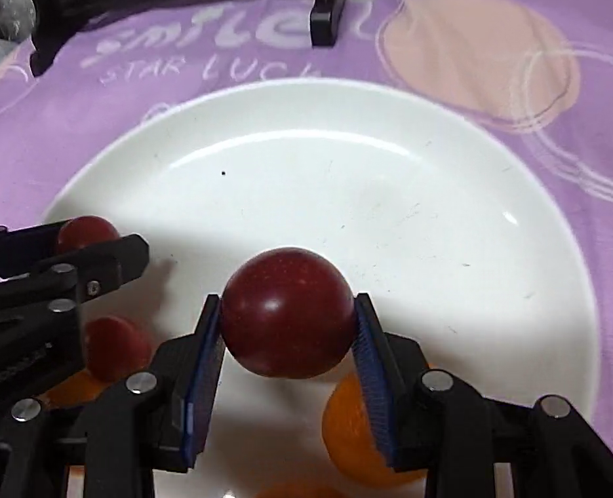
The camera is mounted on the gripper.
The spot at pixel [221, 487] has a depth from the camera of 13.2 centimeters.
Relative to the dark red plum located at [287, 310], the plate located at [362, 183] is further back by 9.1 centimeters.
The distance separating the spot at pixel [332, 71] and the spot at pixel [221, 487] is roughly 25.6 centimeters.
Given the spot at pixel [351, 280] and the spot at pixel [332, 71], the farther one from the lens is the spot at pixel [332, 71].
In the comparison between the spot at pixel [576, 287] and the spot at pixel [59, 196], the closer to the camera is the spot at pixel [576, 287].
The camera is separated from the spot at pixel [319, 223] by 19.0 centimeters.
